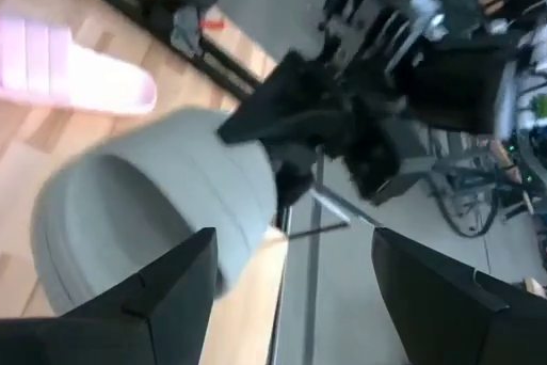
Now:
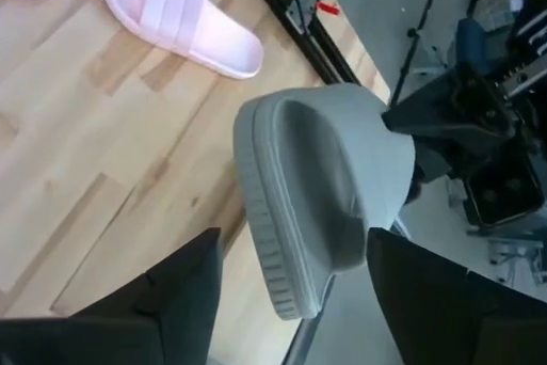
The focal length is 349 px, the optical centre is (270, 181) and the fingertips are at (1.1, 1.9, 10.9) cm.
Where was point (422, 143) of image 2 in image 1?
[282, 139]
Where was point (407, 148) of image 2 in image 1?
[255, 156]
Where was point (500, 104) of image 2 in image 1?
[330, 84]
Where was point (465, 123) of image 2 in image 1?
[304, 111]
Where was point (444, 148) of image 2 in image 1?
[305, 138]
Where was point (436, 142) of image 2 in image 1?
[292, 135]
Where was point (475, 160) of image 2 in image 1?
[334, 141]
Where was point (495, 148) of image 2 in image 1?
[348, 125]
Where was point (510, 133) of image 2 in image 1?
[347, 110]
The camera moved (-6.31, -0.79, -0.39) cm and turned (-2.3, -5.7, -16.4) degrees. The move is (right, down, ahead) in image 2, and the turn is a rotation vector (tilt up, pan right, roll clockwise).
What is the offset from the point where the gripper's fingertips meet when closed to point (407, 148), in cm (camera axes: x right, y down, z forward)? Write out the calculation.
In image 1: (255, 156)
Lens distortion: small
Corrected for the turn = (255, 156) rotated by (2.3, 5.7, 16.4) degrees = (299, 144)
Disparity in x = 299 - 407 = -108 px
Pixels from centre = 299 - 270 = 29 px
Depth = (focal length * move right - pixels from centre * move ahead) / disparity = (349 * (-6.31) - 29 * (-0.39)) / (-108) = (-2202.19 - (-11.31)) / (-108) = -2190.88 / (-108) = 20.3 cm
Right of the camera = (x - centre x) * depth / focal length = (407 - 270) * 20.3 / 349 = 8.0 cm
Down from the camera = (y - centre y) * depth / focal length = (148 - 181) * 20.3 / 349 = -1.9 cm
From the fingertips = (right, down, depth) - fingertips = (8.0, -1.9, 20.3) - (1.1, 1.9, 10.9) = (6.9, -3.8, 9.4) cm
Is that point where the fingertips would close? no
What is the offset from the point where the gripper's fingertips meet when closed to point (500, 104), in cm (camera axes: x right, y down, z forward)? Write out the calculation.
In image 1: (330, 84)
Lens distortion: small
Corrected for the turn = (330, 84) rotated by (2.3, 5.7, 16.4) degrees = (395, 93)
Disparity in x = 395 - 500 = -105 px
Pixels from centre = 395 - 270 = 125 px
Depth = (focal length * move right - pixels from centre * move ahead) / disparity = (349 * (-6.31) - 125 * (-0.39)) / (-105) = (-2202.19 - (-48.75)) / (-105) = -2153.44 / (-105) = 20.5 cm
Right of the camera ≈ 13.7 cm
Down from the camera ≈ -4.6 cm
From the fingertips = (right, down, depth) - fingertips = (13.7, -4.6, 20.5) - (1.1, 1.9, 10.9) = (12.6, -6.5, 9.6) cm
Is that point where the fingertips would close? no
